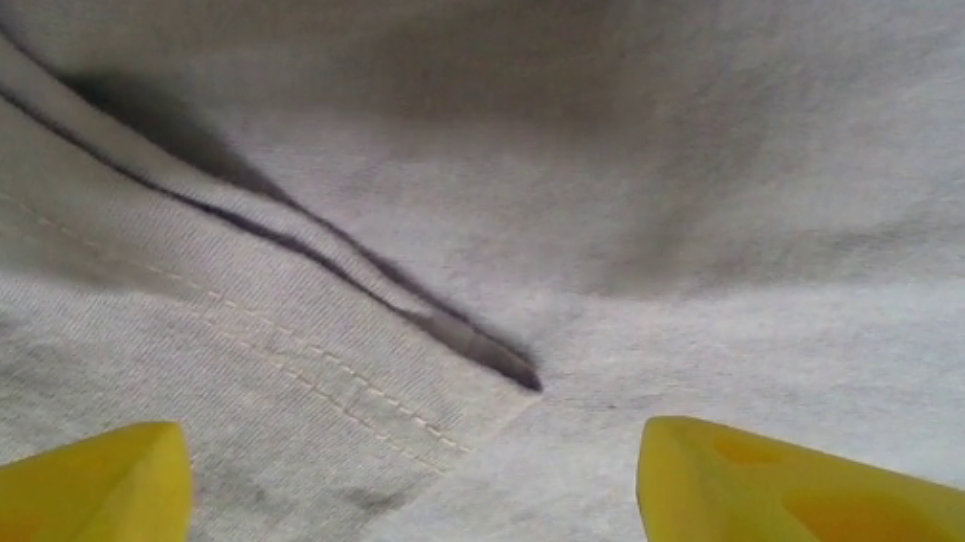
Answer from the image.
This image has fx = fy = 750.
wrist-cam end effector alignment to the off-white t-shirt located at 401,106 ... Left by 0.2 cm, up by 3.8 cm
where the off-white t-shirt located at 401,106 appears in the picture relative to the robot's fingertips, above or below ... Above
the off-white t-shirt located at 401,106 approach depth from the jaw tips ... 2.3 cm
